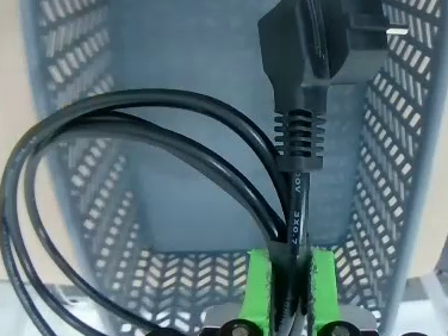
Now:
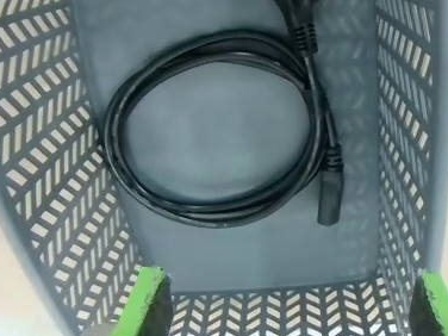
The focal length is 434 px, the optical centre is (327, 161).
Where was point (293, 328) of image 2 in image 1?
hidden
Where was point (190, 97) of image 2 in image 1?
[208, 73]
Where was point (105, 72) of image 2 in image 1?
[132, 47]
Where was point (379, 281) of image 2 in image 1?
[350, 244]
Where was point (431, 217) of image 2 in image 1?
[419, 177]
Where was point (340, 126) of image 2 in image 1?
[331, 108]
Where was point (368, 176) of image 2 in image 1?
[350, 152]
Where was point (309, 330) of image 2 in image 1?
hidden
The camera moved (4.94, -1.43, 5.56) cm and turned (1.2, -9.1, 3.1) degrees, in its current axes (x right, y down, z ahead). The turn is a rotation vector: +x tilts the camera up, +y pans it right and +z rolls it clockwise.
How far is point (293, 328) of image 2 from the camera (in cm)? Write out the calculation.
Same point in image 1: hidden, so can't triangulate
Depth by eye ≈ 33.1 cm
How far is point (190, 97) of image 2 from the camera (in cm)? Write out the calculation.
Same point in image 1: (208, 73)
Lens distortion: too large to triangulate
Depth by eye ≈ 28.1 cm
